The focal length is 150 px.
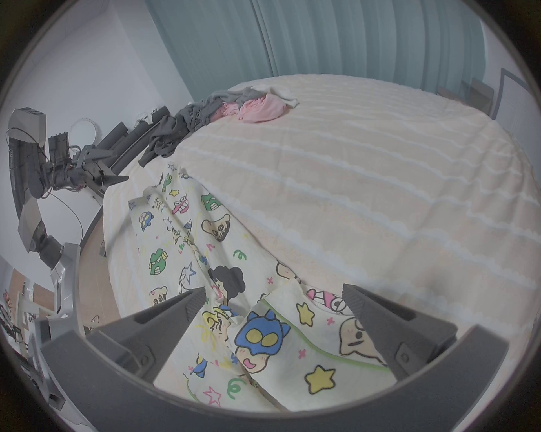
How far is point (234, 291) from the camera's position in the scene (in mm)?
144

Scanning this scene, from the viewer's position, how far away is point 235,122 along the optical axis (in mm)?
438

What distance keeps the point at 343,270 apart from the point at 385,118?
1.324ft

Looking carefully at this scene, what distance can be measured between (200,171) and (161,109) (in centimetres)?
236.0

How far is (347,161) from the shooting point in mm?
223

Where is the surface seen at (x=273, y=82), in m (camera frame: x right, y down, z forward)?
(0.021, -0.844, 0.721)

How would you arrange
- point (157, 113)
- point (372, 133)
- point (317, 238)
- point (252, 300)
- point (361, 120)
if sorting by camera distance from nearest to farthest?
point (252, 300) < point (317, 238) < point (372, 133) < point (361, 120) < point (157, 113)

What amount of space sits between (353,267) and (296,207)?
0.347 ft

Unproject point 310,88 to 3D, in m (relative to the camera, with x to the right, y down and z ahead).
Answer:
(0.181, -0.575, 0.512)

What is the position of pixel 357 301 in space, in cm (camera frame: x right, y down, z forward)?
(5.2, 5.1, 7.1)

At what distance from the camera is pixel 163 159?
1.518 feet

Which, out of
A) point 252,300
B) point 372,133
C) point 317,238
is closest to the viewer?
point 252,300

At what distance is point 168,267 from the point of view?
18.6 cm

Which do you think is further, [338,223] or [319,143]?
[319,143]

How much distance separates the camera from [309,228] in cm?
17.9

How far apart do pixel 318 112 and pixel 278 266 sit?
16.48 inches

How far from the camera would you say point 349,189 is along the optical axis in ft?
0.632

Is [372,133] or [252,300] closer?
[252,300]

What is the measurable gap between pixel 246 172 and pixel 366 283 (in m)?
0.255

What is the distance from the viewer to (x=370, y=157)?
0.701 feet

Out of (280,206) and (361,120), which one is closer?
(280,206)

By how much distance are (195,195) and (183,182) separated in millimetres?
67

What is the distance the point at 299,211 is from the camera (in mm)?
195
